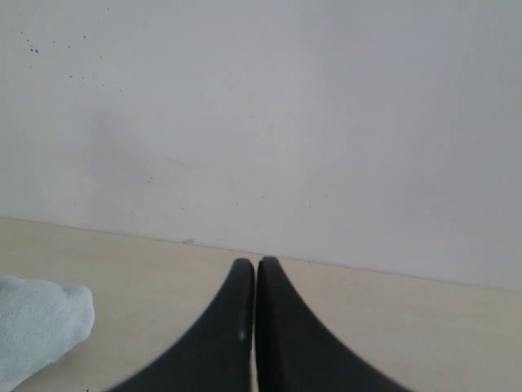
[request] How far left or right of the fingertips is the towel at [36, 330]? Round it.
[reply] I'd say 0.20 meters left.
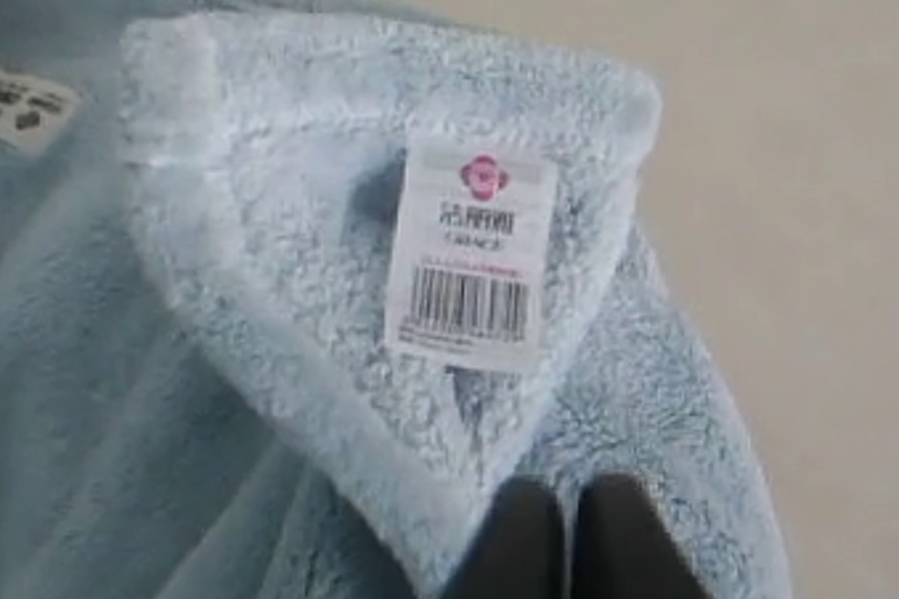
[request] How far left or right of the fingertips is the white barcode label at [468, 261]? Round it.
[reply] I'd say 0.02 meters left.
